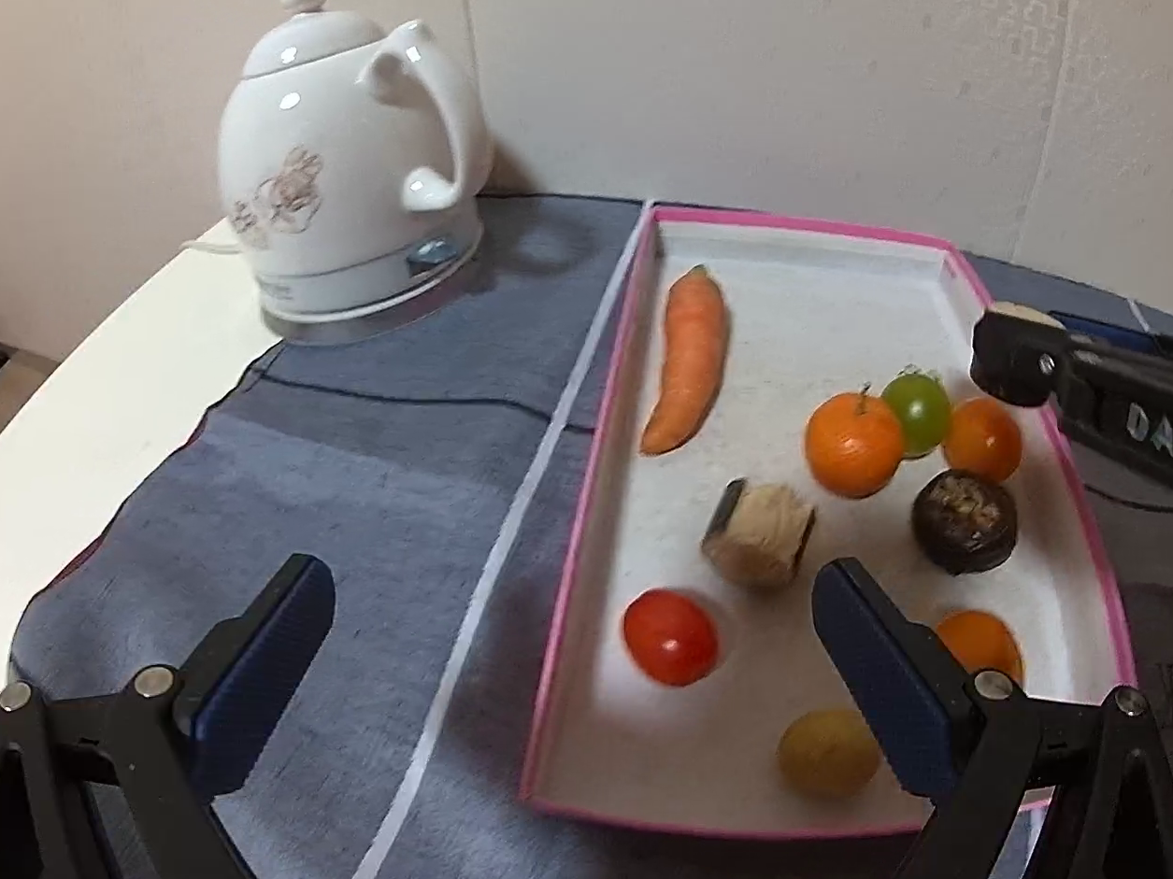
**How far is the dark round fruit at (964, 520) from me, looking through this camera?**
It's about 161 mm away.

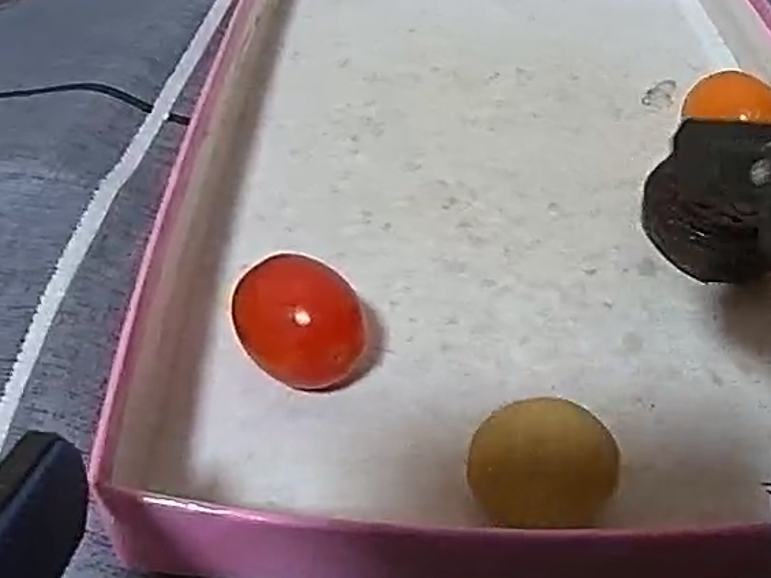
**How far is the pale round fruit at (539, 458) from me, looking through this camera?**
It's about 149 mm away.

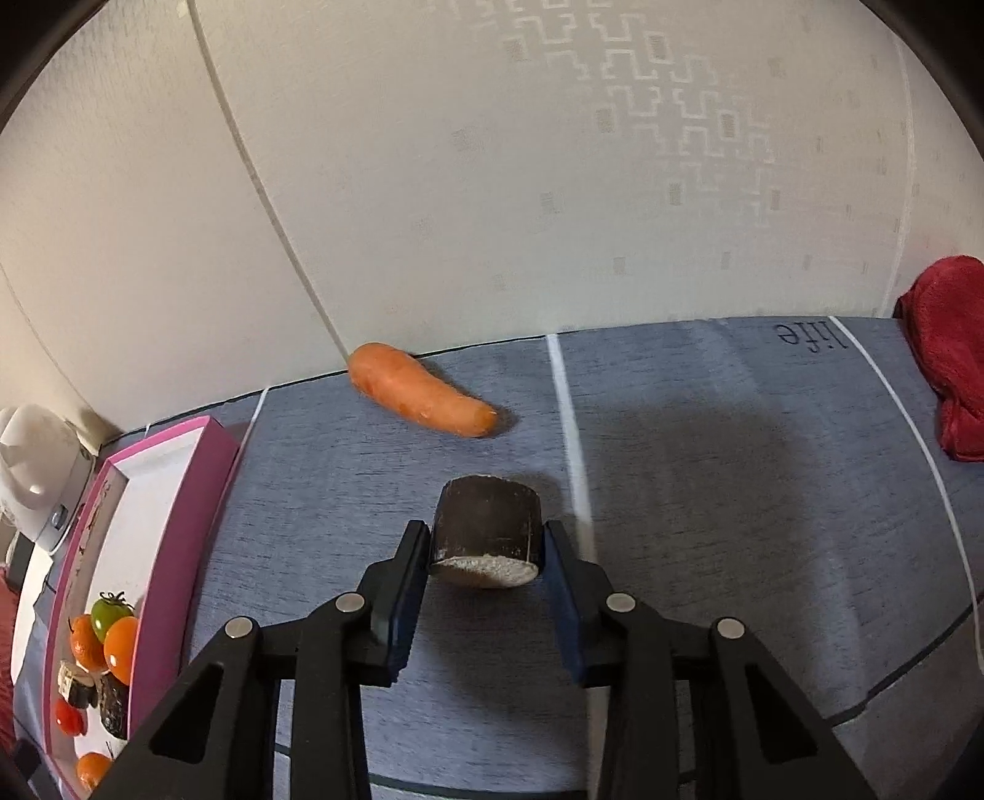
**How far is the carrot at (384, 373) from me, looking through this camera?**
It's about 180 mm away.

